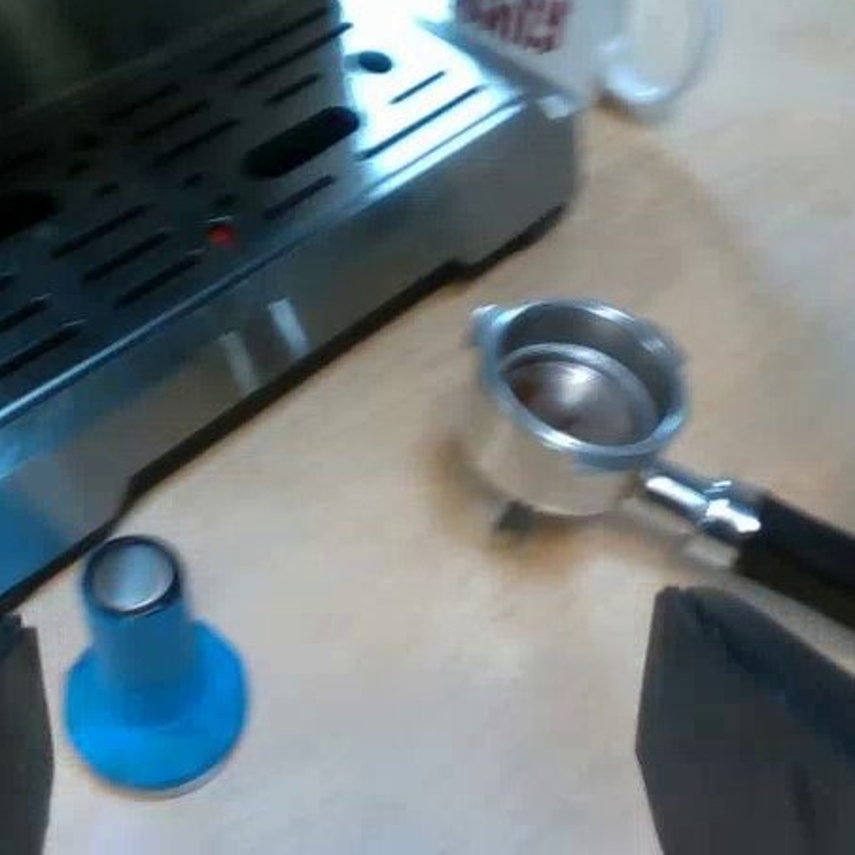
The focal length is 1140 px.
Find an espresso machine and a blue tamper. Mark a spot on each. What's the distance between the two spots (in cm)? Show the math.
Espresso machine: at (131, 269), depth ≈ 36.0 cm
Blue tamper: at (150, 676), depth ≈ 28.1 cm
Gap in the image plane ≈ 11.2 cm
Depth gap = 36.0 - 28.1 = 7.9 cm
Total distance = √(gap in the image plane² + depth gap²) = √(11.2² + 7.9²) = 13.7 cm
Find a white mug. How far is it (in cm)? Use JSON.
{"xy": [585, 14], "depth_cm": 48.5}
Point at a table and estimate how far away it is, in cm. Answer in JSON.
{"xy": [415, 610], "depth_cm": 34.7}
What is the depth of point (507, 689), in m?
0.33
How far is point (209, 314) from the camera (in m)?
0.35
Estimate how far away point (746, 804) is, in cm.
9.8
